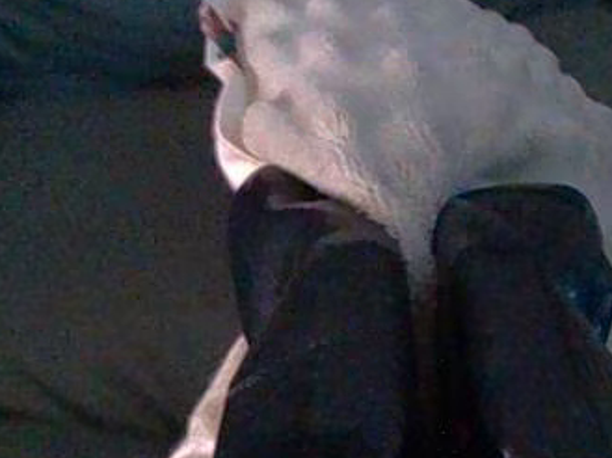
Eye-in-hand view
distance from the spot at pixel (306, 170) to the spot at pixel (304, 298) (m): 0.028
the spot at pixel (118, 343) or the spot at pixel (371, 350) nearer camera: spot at pixel (371, 350)
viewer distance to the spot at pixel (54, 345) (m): 0.350
